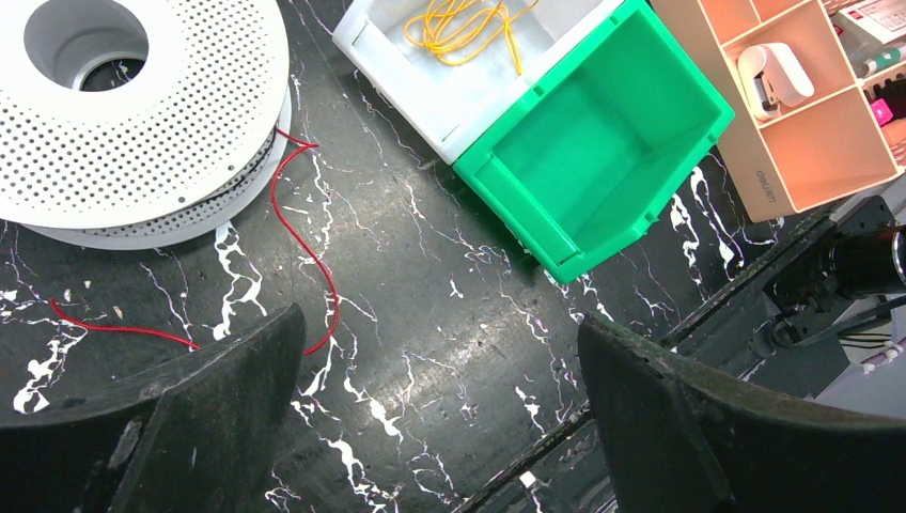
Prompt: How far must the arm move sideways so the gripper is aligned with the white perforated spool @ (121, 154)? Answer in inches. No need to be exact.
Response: 6 in to the left.

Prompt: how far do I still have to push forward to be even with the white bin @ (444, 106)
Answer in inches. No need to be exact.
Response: 8 in.

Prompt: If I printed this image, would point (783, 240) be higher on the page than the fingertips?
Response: Yes.

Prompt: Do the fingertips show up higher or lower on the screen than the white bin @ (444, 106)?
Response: Lower.

